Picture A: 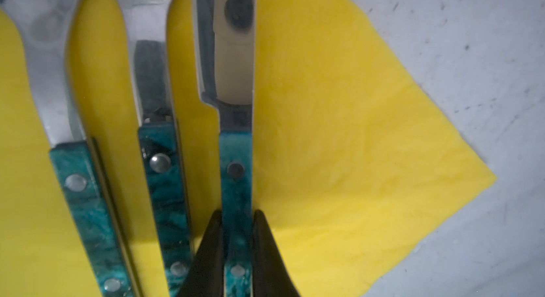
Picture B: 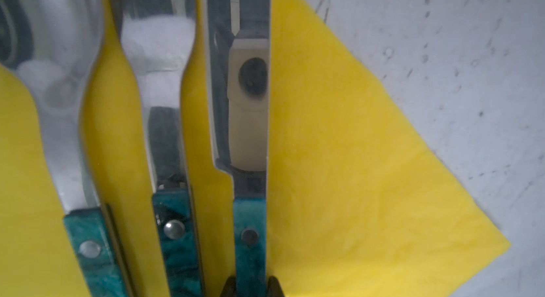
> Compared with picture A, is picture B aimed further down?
No
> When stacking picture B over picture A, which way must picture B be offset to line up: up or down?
Up
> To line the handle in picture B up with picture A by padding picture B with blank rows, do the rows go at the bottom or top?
Bottom
